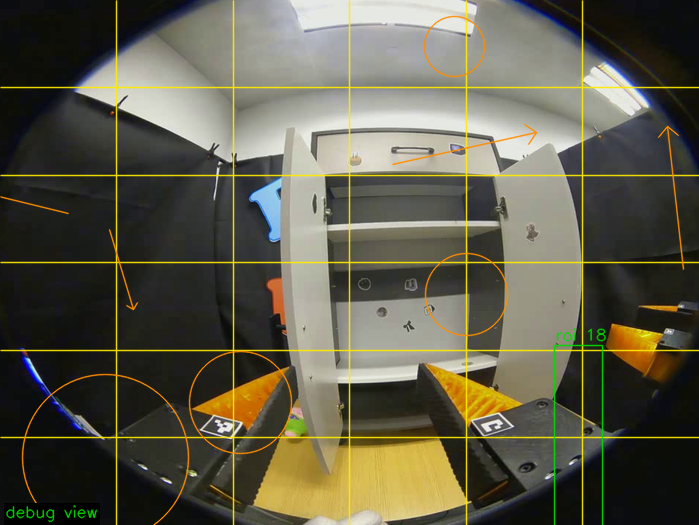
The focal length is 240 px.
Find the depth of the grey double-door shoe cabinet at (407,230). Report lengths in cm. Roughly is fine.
53 centimeters
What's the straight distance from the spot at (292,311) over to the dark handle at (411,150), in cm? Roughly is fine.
47 centimeters
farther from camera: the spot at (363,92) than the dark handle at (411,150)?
yes
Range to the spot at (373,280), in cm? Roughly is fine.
70 centimeters
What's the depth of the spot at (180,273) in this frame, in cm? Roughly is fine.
81 centimeters
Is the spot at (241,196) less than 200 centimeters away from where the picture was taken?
yes
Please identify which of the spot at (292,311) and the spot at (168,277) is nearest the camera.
the spot at (292,311)
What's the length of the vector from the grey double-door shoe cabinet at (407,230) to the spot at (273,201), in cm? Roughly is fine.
63 centimeters
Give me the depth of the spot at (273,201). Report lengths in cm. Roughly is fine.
92 centimeters
